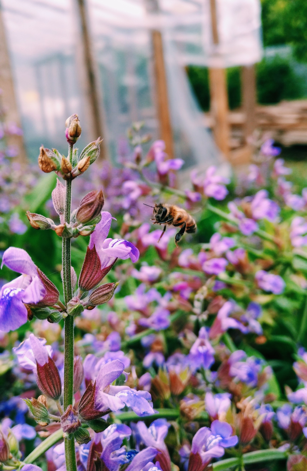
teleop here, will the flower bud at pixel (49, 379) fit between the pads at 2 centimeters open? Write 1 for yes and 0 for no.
1
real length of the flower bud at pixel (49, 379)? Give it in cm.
1.4 centimeters.
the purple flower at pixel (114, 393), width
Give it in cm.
1.5 centimeters.
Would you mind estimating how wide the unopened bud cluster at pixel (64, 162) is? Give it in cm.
1.8 centimeters.
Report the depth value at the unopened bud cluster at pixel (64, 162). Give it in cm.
16.6 centimeters.
